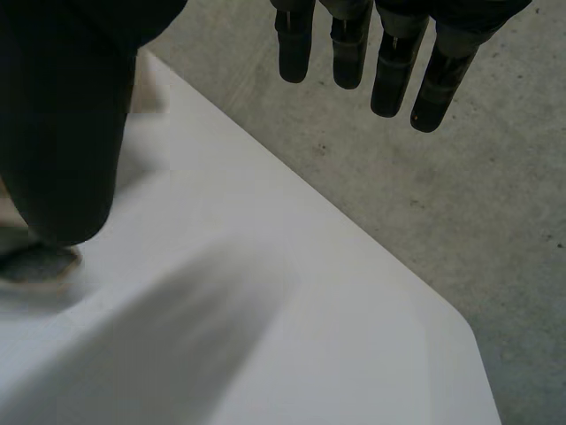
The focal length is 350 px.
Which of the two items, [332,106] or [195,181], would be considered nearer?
[195,181]

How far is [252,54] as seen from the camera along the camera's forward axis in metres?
0.672

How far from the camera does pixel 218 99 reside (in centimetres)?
71.9

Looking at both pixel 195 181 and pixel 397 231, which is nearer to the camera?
pixel 195 181

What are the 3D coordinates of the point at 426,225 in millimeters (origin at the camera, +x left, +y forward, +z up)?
(-276, 654, -30)

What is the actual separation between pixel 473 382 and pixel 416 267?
23.4 centimetres

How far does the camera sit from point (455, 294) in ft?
2.202

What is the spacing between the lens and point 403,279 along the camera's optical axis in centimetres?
62.7

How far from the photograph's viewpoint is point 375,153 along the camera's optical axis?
64.8 cm

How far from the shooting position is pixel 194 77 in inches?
28.48

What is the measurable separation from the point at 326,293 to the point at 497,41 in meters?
0.477

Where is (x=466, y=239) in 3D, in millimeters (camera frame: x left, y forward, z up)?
(-343, 637, -55)

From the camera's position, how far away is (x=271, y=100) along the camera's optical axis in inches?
26.94

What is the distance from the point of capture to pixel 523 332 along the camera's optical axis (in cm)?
65.0

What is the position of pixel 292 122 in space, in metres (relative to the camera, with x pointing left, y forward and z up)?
(-0.024, 0.683, 0.170)

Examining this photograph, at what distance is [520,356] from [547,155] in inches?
15.17

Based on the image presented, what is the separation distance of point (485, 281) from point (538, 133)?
274mm

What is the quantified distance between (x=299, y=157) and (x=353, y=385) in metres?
0.455

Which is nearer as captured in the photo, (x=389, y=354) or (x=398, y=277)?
(x=389, y=354)

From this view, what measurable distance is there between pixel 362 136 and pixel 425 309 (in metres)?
0.323

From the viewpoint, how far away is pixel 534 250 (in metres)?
0.605
